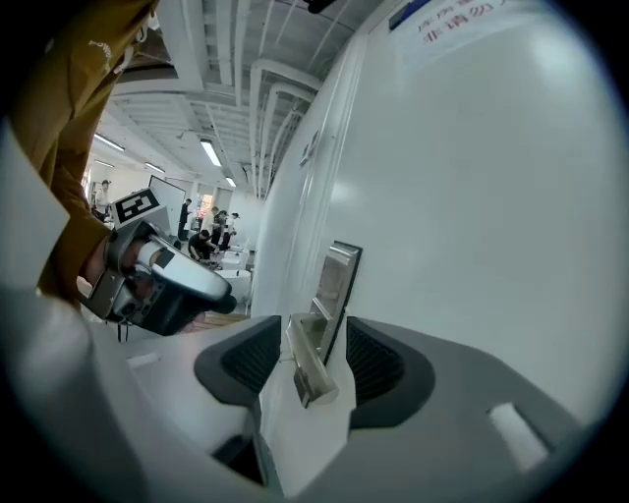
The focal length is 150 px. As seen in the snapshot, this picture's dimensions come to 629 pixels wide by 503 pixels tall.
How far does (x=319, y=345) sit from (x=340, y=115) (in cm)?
53.0

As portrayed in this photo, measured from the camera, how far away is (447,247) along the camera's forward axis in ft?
0.293

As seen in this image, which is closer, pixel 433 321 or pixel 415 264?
pixel 433 321

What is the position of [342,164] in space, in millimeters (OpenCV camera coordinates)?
(57, -172, 282)

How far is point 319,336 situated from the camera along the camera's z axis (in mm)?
198

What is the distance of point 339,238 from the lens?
23.7cm

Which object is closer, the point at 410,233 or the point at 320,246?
the point at 410,233

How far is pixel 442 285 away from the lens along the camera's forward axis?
8.7 centimetres

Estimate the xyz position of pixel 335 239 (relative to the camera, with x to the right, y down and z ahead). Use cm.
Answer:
(3.5, -1.4, 24.9)

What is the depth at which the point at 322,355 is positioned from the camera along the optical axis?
0.183 metres

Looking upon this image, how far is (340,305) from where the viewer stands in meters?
0.185

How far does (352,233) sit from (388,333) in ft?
0.529

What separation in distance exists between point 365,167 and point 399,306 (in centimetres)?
19.9

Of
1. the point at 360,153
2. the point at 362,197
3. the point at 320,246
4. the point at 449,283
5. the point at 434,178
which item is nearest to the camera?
the point at 449,283

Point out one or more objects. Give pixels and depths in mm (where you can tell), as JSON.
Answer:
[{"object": "lever", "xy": [306, 363]}, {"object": "plate", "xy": [338, 281], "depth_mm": 196}]

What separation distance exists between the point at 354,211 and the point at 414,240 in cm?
11.1

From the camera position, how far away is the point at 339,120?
1.080 feet

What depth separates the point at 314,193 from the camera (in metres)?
0.366
